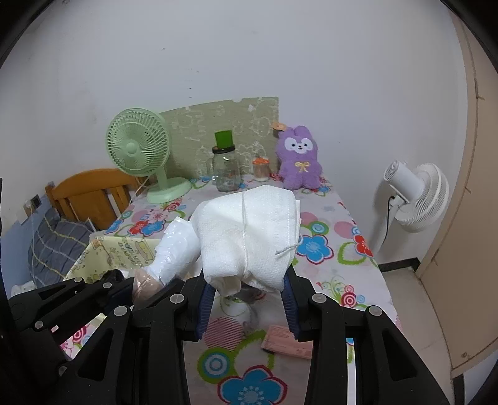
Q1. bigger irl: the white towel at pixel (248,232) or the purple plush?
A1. the purple plush

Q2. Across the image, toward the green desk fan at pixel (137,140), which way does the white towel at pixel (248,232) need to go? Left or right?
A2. left

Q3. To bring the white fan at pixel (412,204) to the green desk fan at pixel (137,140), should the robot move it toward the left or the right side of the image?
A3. left

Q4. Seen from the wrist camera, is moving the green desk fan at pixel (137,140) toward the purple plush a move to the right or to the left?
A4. right

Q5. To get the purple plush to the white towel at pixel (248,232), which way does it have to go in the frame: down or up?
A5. down

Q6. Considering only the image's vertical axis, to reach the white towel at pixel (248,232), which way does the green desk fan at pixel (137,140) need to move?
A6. down

